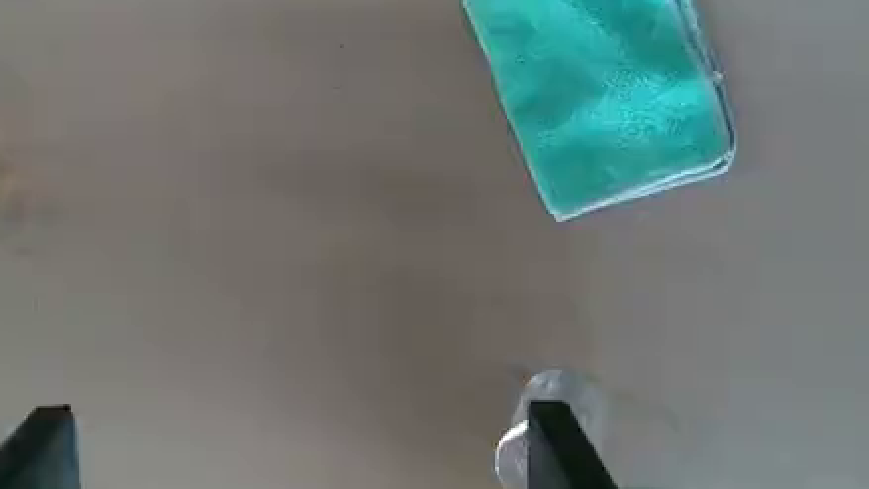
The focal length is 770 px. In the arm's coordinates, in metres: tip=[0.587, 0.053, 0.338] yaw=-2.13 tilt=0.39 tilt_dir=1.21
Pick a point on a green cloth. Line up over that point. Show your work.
Green cloth: at (600, 64)
Spot straight below the gripper: (546, 130)
Gap right in the image ~ 0.029 m
Gap up in the image ~ 0.040 m
Image right, in the arm's axes = (cos(yaw), sin(yaw)) = (cos(-2.13), sin(-2.13)) = (-0.531, -0.848)
Image up, in the arm's axes = (-sin(yaw), cos(yaw)) = (0.848, -0.531)
Move = gap right * image right + gap up * image up = 0.029 * (-0.531, -0.848) + 0.040 * (0.848, -0.531) = (0.019, -0.046) m
Goal = tip + move = (0.587, 0.053) + (0.019, -0.046) = (0.606, 0.007) m
Length of the move = sqrt(0.019**2 + (-0.046)**2) = 0.050 m
Already lined up (within 0.02 m)? 0.050 >= 0.02, so no
